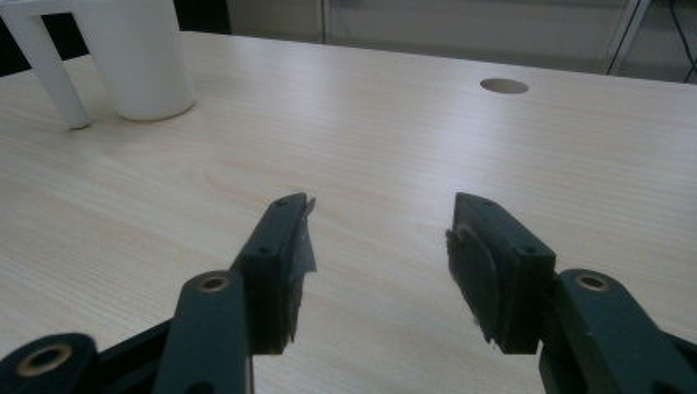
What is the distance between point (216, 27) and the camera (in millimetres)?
1272

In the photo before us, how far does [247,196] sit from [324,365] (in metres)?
0.123

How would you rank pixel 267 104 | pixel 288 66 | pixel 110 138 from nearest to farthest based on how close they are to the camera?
1. pixel 110 138
2. pixel 267 104
3. pixel 288 66

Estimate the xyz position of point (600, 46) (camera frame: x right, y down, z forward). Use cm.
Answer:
(94.5, -56.1, 132.4)

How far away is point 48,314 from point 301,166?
15.7 centimetres

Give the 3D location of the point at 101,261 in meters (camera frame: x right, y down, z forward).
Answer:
(-0.127, 0.034, 0.183)

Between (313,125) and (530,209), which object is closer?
(530,209)

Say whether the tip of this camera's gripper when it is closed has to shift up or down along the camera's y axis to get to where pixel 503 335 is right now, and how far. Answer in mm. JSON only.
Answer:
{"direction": "down", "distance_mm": 23}

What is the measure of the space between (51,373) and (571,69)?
1.739 m

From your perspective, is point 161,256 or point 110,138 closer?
point 161,256

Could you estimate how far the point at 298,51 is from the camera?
0.502m

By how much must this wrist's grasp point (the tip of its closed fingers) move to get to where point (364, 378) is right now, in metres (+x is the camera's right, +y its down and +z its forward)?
(-0.003, 0.062, 0.022)

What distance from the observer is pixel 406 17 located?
1.601m

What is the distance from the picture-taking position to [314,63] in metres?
0.453

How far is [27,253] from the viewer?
188 millimetres

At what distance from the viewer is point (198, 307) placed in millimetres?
61

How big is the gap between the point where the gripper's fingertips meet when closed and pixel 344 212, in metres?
0.102

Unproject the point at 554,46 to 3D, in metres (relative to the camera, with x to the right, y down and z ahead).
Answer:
(0.816, -0.592, 1.399)

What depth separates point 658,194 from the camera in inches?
8.78

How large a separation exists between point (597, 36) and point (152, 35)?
156.1cm

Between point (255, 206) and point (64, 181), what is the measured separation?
0.461ft

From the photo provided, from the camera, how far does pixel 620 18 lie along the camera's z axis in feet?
4.099

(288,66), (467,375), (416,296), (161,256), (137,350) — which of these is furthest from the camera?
(288,66)

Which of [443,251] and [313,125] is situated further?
[313,125]

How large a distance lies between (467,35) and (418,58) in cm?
125.5

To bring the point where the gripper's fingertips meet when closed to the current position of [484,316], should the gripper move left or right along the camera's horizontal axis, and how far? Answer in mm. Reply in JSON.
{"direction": "right", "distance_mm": 22}

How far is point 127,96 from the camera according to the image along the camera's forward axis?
30.2cm
